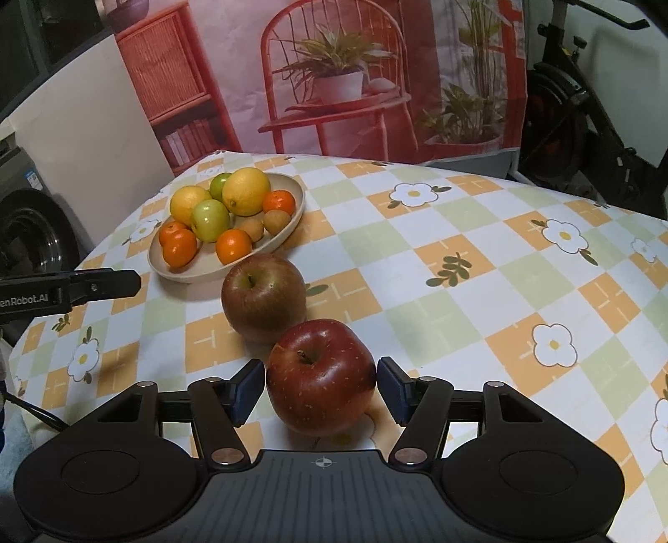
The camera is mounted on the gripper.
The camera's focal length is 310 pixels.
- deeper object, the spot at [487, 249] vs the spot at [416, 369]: spot at [487, 249]
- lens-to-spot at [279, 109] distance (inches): 30
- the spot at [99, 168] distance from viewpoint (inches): 37
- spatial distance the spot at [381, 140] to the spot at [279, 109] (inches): 13
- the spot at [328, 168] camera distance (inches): 17
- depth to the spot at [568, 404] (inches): 6
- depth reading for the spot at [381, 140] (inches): 35
